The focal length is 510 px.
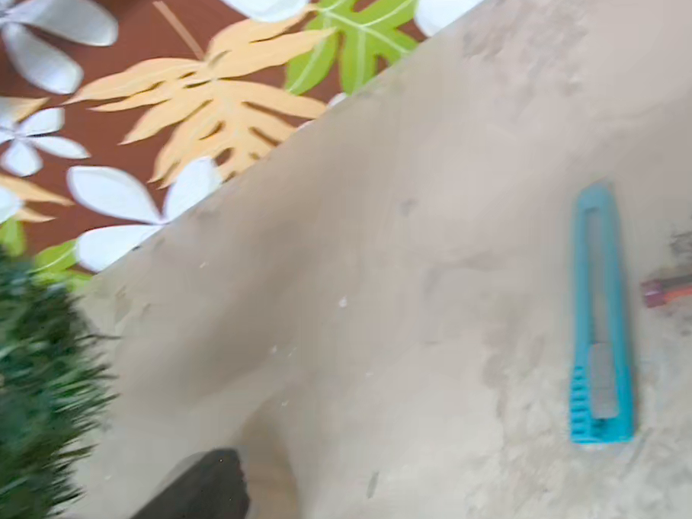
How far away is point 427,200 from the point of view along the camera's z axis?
0.408 metres

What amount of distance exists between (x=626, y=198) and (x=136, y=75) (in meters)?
0.470

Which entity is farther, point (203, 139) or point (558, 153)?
point (203, 139)

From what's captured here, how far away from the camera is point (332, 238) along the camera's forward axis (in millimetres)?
467

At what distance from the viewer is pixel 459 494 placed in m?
0.300

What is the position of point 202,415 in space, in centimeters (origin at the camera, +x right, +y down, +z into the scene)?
(-10.7, 11.4, 48.4)

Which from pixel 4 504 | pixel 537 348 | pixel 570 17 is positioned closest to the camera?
pixel 4 504

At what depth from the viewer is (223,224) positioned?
1.961 feet

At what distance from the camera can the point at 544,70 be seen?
1.233ft

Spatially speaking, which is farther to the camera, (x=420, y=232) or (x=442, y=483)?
(x=420, y=232)

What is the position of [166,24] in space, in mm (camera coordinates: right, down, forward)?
(-157, -202, 508)

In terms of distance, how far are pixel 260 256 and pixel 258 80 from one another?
17.1 cm

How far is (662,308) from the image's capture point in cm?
25.2

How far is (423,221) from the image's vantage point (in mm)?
402

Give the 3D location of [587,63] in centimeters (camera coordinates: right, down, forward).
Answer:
(18.1, -13.9, 34.7)

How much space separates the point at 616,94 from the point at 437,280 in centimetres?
17.9

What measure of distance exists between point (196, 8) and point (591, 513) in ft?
1.591

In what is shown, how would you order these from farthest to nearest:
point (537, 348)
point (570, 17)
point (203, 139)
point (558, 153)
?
point (203, 139) > point (570, 17) > point (558, 153) > point (537, 348)

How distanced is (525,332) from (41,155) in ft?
1.752

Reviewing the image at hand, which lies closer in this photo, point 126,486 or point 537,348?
point 537,348

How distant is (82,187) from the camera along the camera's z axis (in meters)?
0.654

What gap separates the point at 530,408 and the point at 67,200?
22.45 inches

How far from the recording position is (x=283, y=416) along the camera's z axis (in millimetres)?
421
